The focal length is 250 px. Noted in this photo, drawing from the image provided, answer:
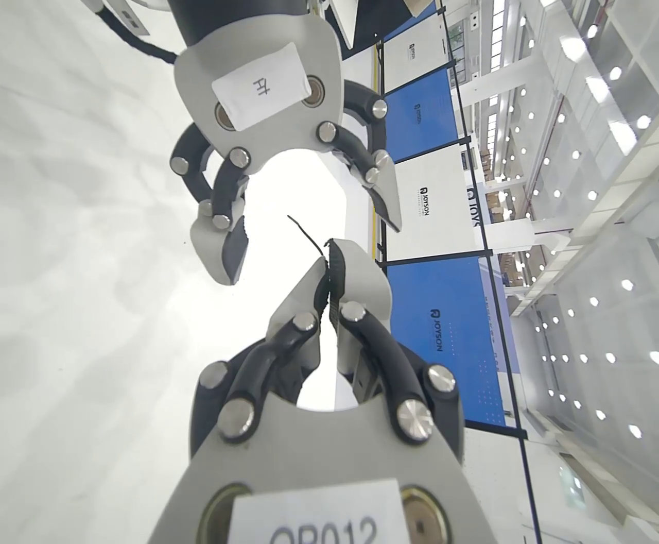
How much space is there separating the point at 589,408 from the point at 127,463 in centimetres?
757.9

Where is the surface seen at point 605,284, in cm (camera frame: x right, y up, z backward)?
(475.1, -42.4, -404.3)

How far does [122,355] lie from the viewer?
20.7cm

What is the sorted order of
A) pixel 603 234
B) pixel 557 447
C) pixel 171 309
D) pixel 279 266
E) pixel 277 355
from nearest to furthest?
pixel 277 355 → pixel 171 309 → pixel 279 266 → pixel 603 234 → pixel 557 447

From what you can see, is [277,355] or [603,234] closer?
[277,355]

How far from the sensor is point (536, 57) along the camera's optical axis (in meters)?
4.22

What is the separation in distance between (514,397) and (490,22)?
21.937 feet

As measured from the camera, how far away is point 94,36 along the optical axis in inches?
8.26

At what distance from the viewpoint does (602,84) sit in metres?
3.09

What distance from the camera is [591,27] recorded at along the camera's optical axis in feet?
11.35

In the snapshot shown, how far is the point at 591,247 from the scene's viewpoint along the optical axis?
4311 millimetres

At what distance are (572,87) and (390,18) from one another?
4109 mm

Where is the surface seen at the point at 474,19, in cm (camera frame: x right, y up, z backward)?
(285.9, 486.4, -466.2)

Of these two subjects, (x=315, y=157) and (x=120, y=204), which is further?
(x=315, y=157)

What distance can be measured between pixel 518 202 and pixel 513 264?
149.9cm

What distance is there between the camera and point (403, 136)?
3.02 meters

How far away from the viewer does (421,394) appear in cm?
6.3
